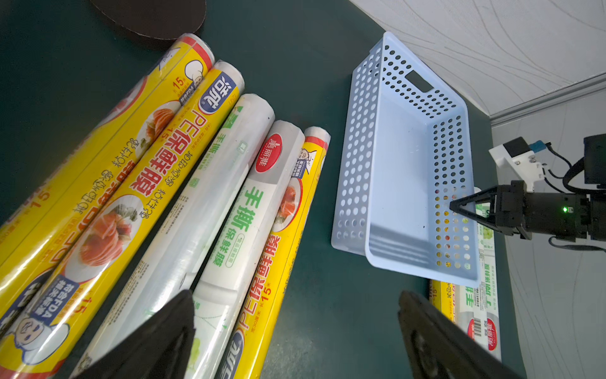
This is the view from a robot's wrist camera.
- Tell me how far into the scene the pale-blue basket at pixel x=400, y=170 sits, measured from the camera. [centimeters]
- 42 centimeters
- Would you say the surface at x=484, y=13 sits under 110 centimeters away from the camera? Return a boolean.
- true
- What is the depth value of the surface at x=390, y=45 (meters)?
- 0.35 meters
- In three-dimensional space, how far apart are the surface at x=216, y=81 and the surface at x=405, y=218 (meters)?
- 0.38 meters
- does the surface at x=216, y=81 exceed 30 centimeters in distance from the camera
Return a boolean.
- false
